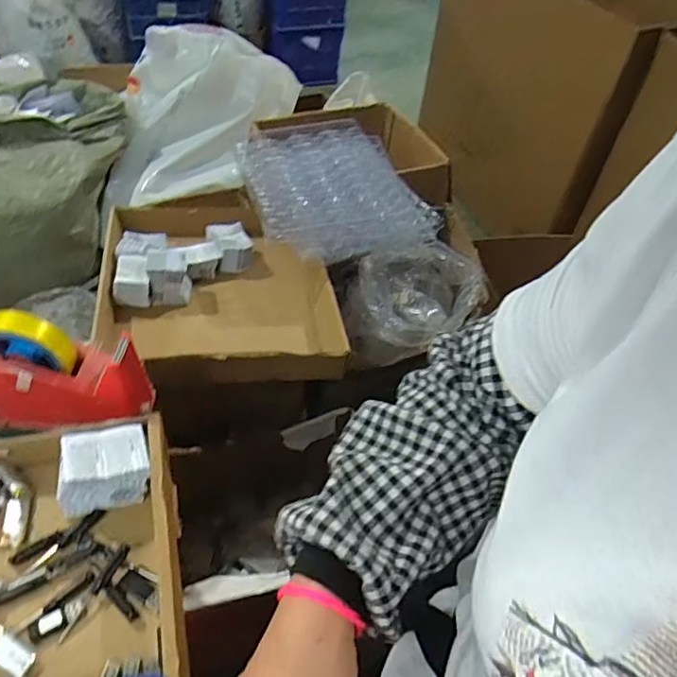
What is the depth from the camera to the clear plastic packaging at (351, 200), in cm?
103.4
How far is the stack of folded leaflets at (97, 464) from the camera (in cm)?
53.3
